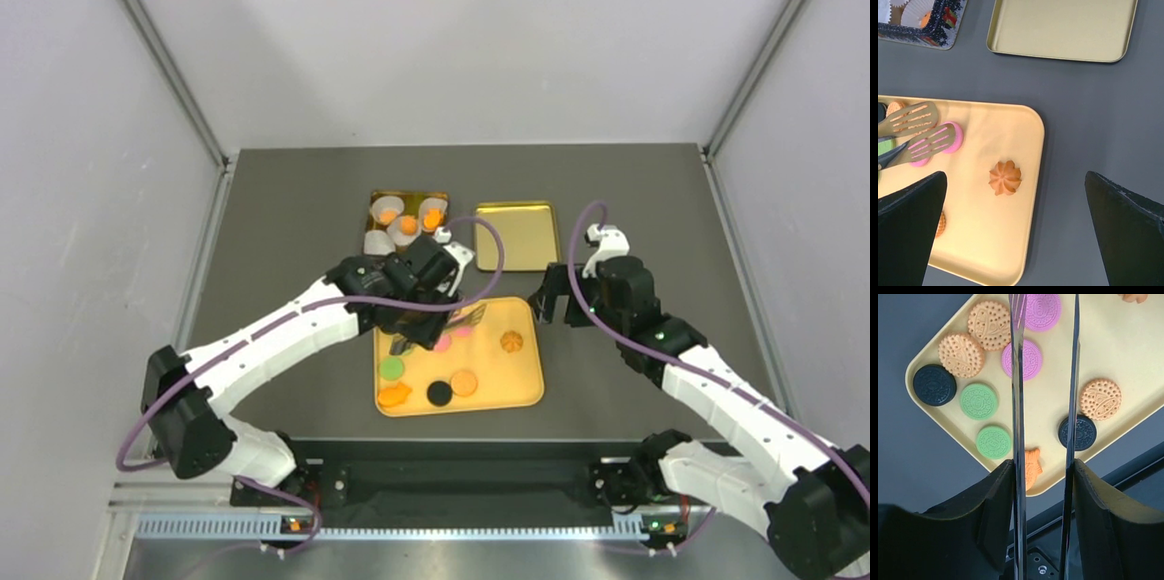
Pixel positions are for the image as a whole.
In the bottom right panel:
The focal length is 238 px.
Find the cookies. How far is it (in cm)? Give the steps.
Position in the image: (979, 401)
Edge pixels: (960, 401), (997, 401)
Size in the image = 997 − 960 = 37 px
Physical size ≈ 4.3 cm
Depth = focal length × physical size ÷ size in the image = 238 × 4.3 ÷ 37 = 27.7 cm
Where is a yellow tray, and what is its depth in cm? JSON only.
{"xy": [1160, 355], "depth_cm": 26.4}
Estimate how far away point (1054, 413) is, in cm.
28.8
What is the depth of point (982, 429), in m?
0.290
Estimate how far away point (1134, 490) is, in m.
0.332
